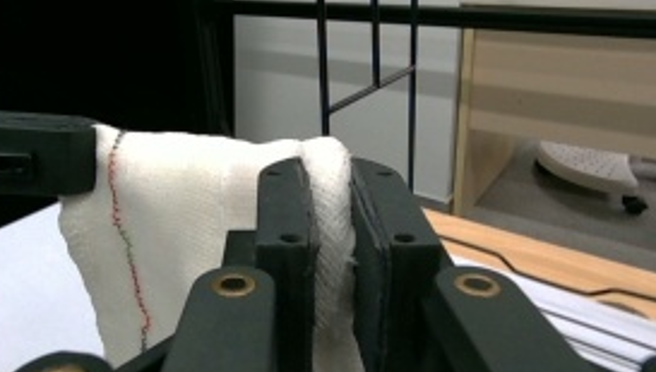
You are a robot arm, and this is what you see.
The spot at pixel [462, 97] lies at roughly 1.52 meters from the camera.
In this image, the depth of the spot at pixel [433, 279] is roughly 0.07 meters.
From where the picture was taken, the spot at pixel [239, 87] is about 1.82 meters away.
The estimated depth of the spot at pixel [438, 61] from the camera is 1.49 meters.
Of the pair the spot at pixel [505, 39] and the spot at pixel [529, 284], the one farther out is the spot at pixel [505, 39].
